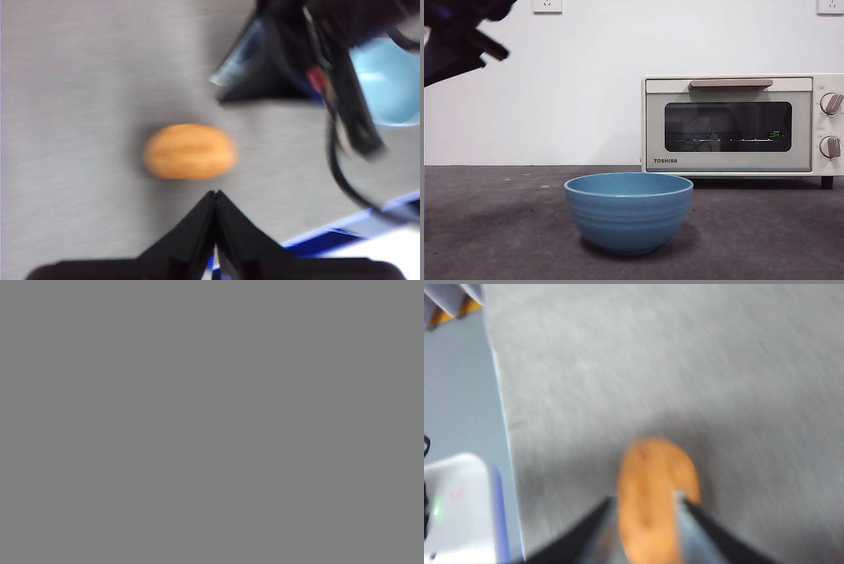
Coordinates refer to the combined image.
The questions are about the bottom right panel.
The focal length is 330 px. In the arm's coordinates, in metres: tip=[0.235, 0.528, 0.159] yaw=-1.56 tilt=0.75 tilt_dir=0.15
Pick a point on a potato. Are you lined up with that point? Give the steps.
Potato: at (655, 503)
Going straight down, the gripper lands at: (664, 528)
Gap right in the picture ≈ -0.006 m
Gap up in the picture ≈ 0.015 m
Picture right, in the arm's axes = (cos(yaw), sin(yaw)) = (cos(-1.56), sin(-1.56)) = (0.011, -1.000)
Picture up, in the arm's axes = (-sin(yaw), cos(yaw)) = (1.000, 0.011)
Move = gap right · picture right + gap up · picture up = -0.006 · (0.011, -1.000) + 0.015 · (1.000, 0.011) = (0.015, 0.006) m
New position = tip + move = (0.235, 0.528) + (0.015, 0.006) = (0.250, 0.534) m
Length of the move = √(0.015² + 0.006²) = 0.016 m
Lined up (within 0.02 m)? 0.016 < 0.02, so yes
